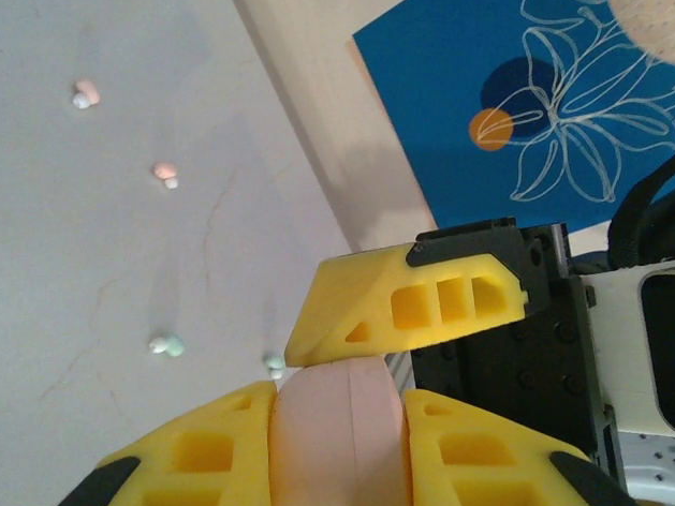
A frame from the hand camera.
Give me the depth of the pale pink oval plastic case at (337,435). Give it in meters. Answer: About 0.071 meters
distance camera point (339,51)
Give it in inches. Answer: About 26.7 inches
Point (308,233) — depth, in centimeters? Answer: About 59.5 centimeters
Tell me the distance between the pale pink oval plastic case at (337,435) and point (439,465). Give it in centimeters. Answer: About 1.7 centimeters
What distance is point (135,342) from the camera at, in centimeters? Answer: About 32.2 centimeters
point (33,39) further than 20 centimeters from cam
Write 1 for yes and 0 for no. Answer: 1
